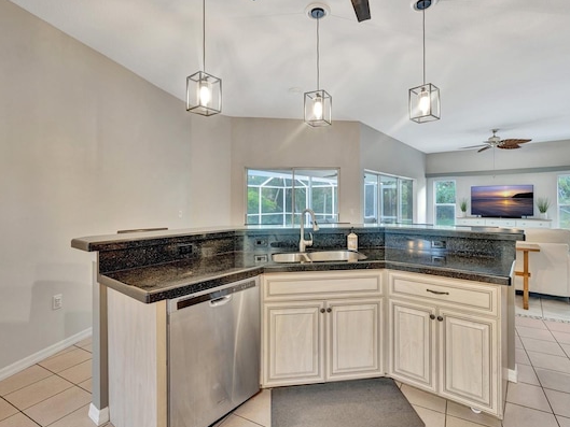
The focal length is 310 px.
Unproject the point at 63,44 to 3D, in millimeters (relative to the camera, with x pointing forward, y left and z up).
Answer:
(2837, 1960, 1508)

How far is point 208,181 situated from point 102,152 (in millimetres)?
1766

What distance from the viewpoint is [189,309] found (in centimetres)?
161

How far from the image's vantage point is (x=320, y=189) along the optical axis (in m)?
5.47

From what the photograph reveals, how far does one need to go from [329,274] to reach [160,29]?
2518 mm

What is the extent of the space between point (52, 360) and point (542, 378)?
384 cm

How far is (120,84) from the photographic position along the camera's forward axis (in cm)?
343

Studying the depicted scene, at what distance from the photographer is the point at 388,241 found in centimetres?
263

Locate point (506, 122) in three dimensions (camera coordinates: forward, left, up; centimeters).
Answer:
(508, -391, 161)

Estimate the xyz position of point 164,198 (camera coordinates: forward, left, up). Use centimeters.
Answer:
(407, 154, 20)

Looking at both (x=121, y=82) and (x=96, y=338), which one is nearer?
(x=96, y=338)

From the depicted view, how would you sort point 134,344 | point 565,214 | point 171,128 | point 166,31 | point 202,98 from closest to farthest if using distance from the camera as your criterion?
point 134,344
point 202,98
point 166,31
point 171,128
point 565,214

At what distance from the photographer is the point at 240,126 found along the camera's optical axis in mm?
5158

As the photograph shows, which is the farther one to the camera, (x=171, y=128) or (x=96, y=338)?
(x=171, y=128)

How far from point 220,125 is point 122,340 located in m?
3.92

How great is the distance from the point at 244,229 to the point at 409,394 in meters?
1.69

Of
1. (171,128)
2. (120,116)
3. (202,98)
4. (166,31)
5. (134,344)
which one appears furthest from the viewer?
(171,128)

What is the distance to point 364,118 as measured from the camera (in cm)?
517

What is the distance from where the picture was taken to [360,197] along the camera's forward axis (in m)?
5.36

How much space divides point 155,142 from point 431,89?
3.25 m

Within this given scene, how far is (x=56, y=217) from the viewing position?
282cm

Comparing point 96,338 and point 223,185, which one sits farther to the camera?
point 223,185

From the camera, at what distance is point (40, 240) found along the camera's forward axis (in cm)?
269
